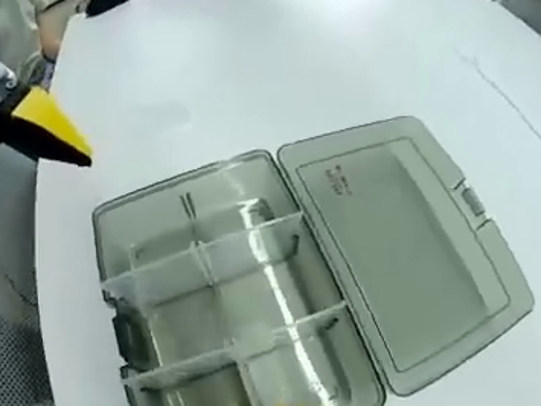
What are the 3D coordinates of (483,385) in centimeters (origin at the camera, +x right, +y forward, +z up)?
(15.3, 16.0, -11.5)

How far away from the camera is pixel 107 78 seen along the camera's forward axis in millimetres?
346

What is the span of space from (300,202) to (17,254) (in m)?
0.25

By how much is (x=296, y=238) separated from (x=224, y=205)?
0.06 meters

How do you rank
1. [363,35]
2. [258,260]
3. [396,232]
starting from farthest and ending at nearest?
[363,35]
[258,260]
[396,232]

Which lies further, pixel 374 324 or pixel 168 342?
pixel 168 342

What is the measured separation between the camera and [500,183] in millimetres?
260

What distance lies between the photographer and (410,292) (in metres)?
0.16

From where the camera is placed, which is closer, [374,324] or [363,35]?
[374,324]

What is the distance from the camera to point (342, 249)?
17.0 centimetres

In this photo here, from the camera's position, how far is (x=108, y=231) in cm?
18.3

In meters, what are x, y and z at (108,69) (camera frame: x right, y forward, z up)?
(-0.203, 0.359, 0.186)

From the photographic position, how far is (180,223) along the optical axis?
8.83 inches

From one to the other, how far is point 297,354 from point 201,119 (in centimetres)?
21.8

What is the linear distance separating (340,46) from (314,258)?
0.32 meters

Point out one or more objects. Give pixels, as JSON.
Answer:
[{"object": "clear plastic box", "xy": [226, 309]}, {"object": "thin clear divider", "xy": [264, 388]}]

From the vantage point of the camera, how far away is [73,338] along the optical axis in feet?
0.58

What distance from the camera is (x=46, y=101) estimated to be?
0.12 meters
